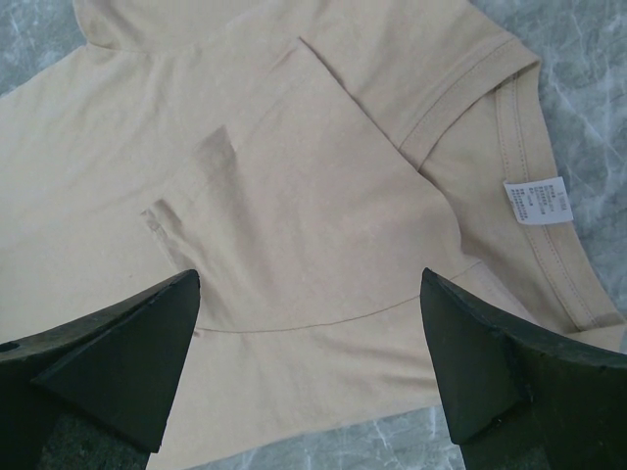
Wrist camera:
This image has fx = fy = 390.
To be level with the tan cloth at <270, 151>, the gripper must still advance 13.3 centimetres.
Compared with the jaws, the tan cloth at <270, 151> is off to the left.
